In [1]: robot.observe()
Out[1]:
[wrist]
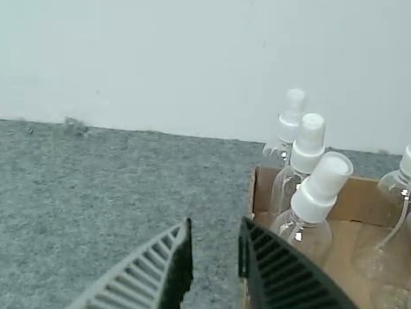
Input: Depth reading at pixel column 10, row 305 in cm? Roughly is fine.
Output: 30 cm from the camera.
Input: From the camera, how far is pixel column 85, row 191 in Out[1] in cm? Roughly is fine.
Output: The depth is 40 cm.
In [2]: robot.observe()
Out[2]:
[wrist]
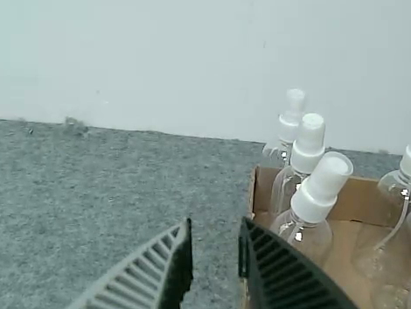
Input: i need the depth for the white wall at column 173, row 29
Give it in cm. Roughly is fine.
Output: It's about 44 cm away.
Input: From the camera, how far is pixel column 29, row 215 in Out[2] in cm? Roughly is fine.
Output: That's 37 cm.
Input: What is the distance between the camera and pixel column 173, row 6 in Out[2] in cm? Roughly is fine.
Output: 42 cm or so.
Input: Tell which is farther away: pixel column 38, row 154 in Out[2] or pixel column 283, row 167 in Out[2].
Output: I'd go with pixel column 38, row 154 in Out[2].
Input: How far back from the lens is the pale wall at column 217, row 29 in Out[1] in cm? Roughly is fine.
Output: 43 cm or so.
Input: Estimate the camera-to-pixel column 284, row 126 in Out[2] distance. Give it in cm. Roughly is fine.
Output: That's 29 cm.
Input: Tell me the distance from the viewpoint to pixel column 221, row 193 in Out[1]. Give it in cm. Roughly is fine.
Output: Pixel column 221, row 193 in Out[1] sits about 40 cm away.
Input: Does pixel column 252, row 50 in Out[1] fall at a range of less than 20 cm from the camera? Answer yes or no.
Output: No.
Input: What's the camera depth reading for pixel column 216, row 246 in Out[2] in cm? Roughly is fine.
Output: The depth is 35 cm.
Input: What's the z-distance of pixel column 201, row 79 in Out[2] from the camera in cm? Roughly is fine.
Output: I'd say 47 cm.
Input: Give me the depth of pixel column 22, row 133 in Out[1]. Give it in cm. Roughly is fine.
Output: Estimated at 49 cm.
